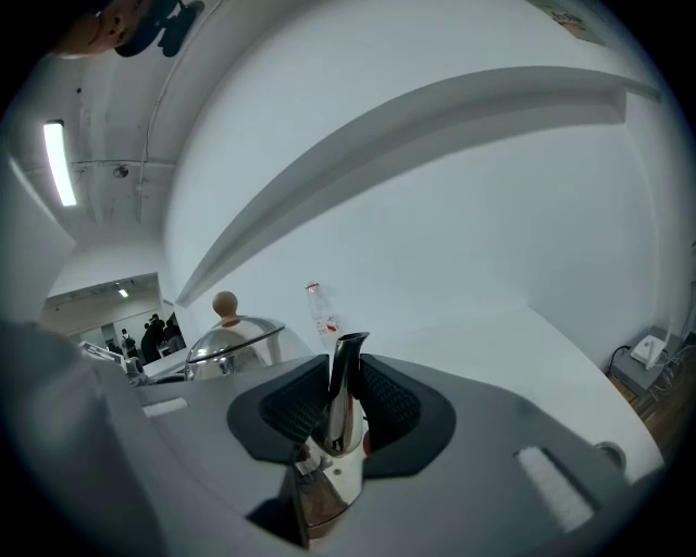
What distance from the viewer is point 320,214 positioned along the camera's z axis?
622 mm

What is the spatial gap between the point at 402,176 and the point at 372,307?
0.46 meters

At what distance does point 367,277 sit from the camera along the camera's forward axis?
58.4 cm

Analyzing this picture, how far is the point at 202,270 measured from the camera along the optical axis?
111.8cm

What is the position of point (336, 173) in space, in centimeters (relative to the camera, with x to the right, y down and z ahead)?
(-4.7, -38.4, 55.7)

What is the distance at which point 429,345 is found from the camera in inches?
19.96

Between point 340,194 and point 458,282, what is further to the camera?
point 340,194

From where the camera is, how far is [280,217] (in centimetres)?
71.8

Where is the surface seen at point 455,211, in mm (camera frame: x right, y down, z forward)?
(313, -189, 418)

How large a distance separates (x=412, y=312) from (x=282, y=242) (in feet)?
2.10

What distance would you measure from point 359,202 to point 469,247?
0.38 metres

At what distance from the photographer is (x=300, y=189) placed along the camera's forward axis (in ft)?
2.10

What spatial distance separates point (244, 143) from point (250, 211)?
0.33 meters

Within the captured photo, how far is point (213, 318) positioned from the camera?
1412mm

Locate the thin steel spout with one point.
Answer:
[345, 376]

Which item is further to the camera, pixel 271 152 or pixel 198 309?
pixel 198 309

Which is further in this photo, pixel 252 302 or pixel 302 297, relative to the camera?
pixel 252 302

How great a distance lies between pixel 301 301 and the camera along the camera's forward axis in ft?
2.44
